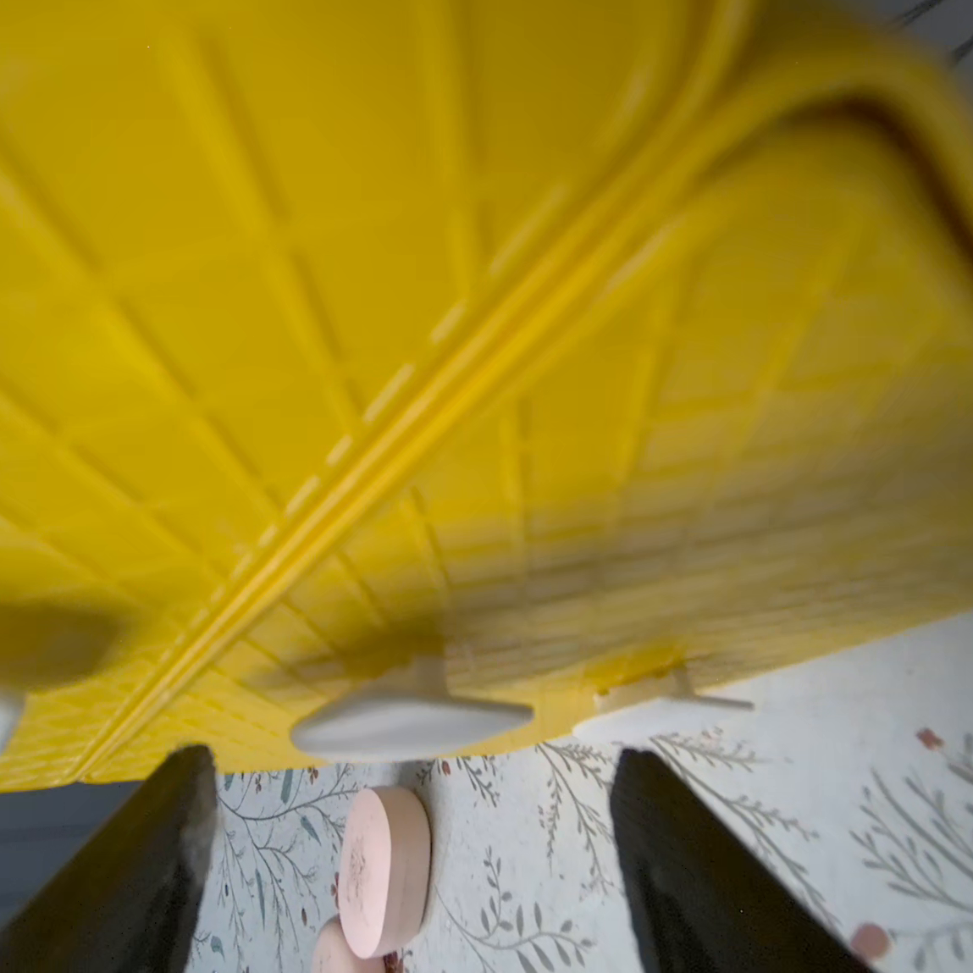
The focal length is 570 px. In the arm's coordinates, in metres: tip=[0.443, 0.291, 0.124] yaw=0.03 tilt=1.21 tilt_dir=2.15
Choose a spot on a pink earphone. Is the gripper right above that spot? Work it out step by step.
Pink earphone: pixel (387, 864)
Where the gripper would land: (420, 779)
Gap right in the picture ~ -0.150 m
Gap up in the picture ~ -0.034 m
Picture right, in the arm's axes = (cos(yaw), sin(yaw)) = (cos(0.03), sin(0.03)) = (1.000, 0.030)
Picture up, in the arm's axes = (-sin(yaw), cos(yaw)) = (-0.030, 1.000)
Move = gap right * picture right + gap up * picture up = -0.150 * (1.000, 0.030) + (-0.034) * (-0.030, 1.000) = (-0.149, -0.038) m
New position = tip + move = (0.443, 0.291) + (-0.149, -0.038) = (0.294, 0.253) m
Distance to move = sqrt((-0.149)**2 + (-0.038)**2) = 0.154 m
Lined up (within 0.02 m)? 0.154 >= 0.02, so no
